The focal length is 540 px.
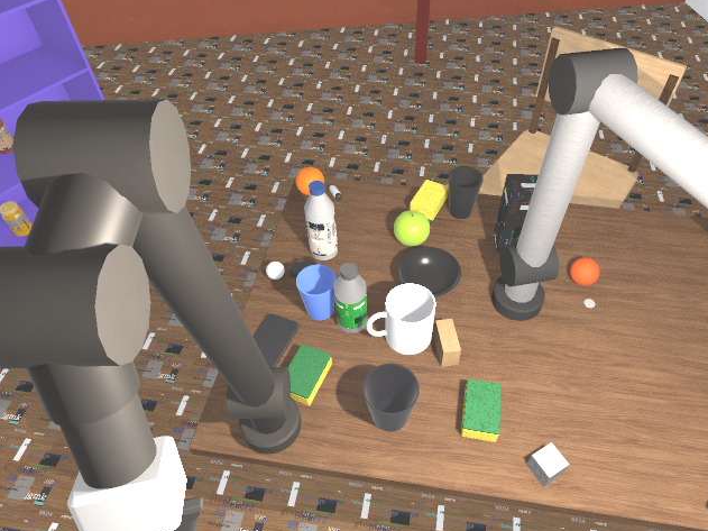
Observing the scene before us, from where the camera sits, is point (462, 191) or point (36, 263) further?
point (462, 191)

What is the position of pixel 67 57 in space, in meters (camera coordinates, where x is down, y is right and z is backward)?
(-0.704, -0.967, -1.889)

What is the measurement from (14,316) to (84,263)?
0.04 meters

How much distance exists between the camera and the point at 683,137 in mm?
587

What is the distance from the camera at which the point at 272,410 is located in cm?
79.0

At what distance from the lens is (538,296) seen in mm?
1020

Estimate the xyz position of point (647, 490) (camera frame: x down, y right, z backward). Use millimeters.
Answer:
(350, 458, -815)

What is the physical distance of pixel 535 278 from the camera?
94.4cm

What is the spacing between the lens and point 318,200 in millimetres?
1036

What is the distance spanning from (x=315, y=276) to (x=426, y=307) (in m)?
0.22

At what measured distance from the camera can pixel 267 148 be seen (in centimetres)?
271.7

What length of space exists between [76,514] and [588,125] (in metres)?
0.69

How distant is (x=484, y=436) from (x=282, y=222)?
0.64 meters

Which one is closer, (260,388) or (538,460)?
(260,388)

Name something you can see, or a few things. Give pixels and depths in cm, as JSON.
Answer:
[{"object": "ball", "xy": [585, 272], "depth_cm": 103.8}, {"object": "sponge", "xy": [307, 373], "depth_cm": 93.9}, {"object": "bottle", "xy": [350, 299], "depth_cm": 94.5}]

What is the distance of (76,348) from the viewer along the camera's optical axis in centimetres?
31.3

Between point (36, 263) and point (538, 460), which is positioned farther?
point (538, 460)

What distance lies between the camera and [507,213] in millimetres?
1054
